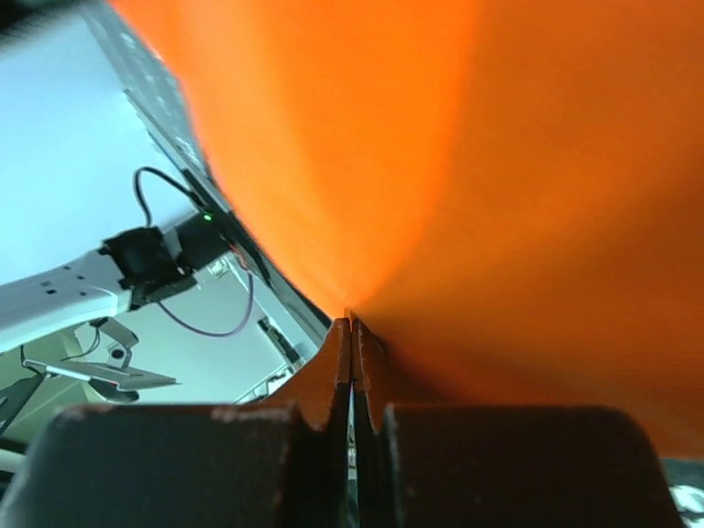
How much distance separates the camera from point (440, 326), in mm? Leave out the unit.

111

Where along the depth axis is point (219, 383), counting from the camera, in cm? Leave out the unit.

212.7

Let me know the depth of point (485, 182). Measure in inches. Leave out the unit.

3.3

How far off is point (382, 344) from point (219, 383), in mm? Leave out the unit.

2177

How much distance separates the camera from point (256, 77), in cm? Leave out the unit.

12.2

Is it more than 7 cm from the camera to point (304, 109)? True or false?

True.

